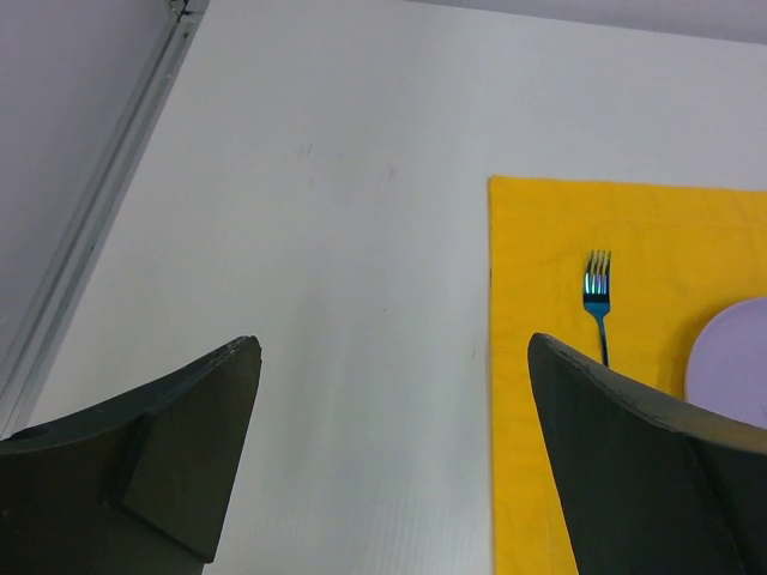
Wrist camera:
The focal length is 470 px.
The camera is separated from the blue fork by 0.430 m.
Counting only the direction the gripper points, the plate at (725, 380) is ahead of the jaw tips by 0.111 m.
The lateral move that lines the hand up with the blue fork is 0.189 m right.
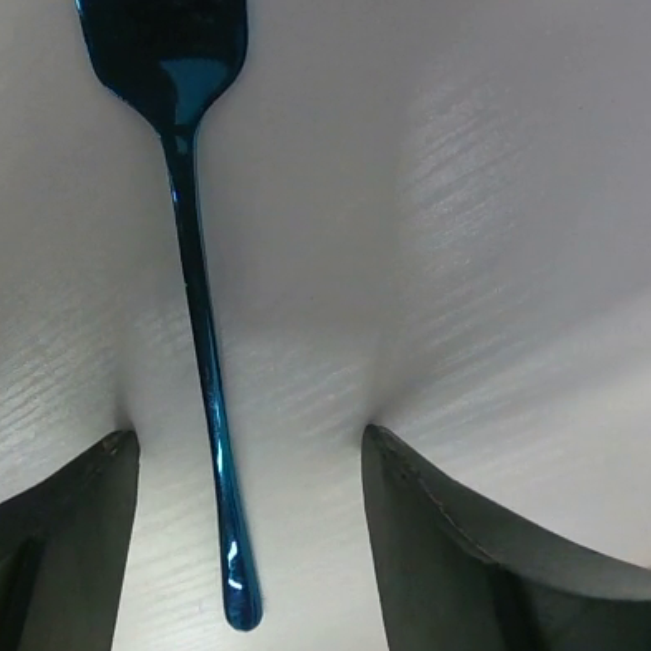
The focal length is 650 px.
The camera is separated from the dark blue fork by 0.091 m.
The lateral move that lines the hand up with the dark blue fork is 0.012 m left.
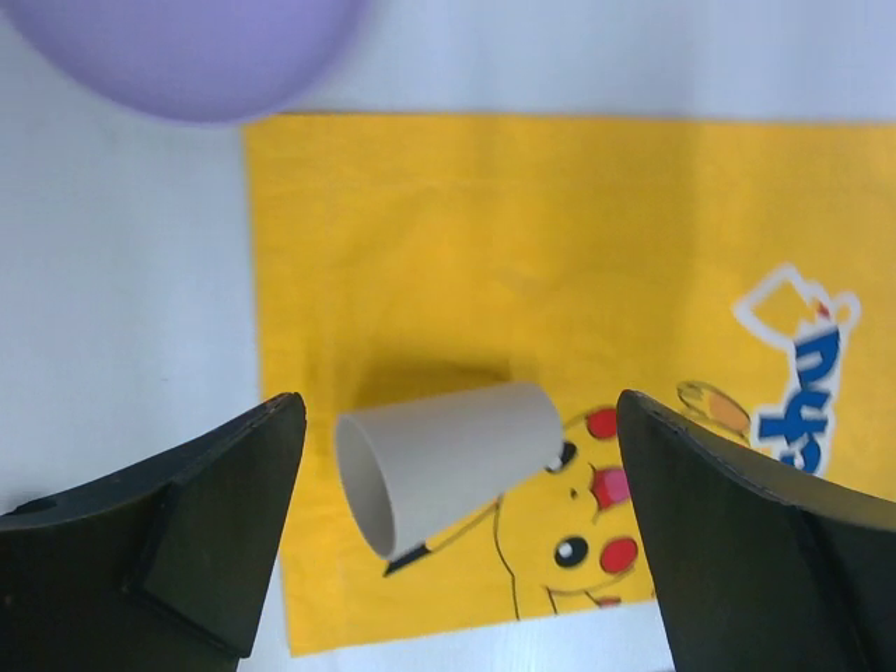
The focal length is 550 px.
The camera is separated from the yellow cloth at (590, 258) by 0.386 m.
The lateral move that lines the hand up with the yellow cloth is 0.092 m right.
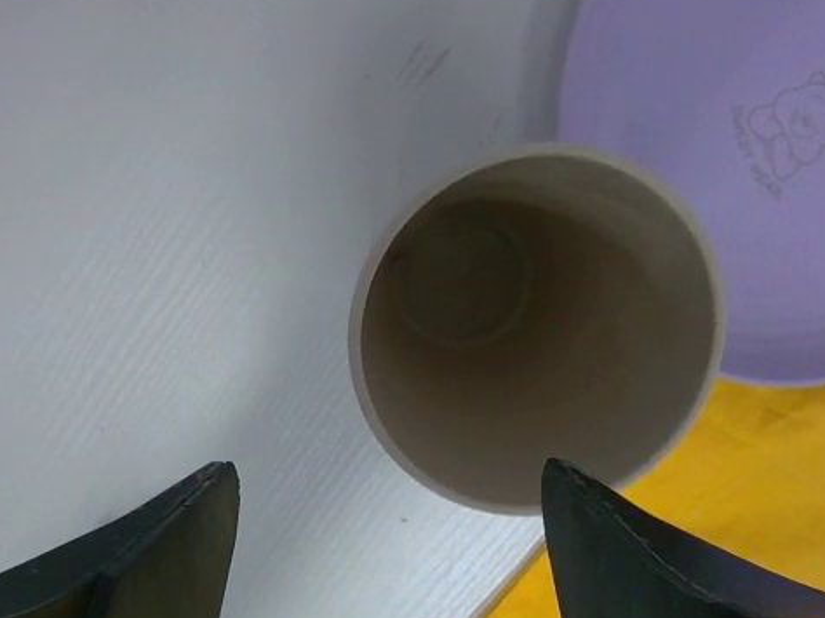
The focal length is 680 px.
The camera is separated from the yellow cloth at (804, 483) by 0.305 m.
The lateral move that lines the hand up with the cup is 0.058 m right.
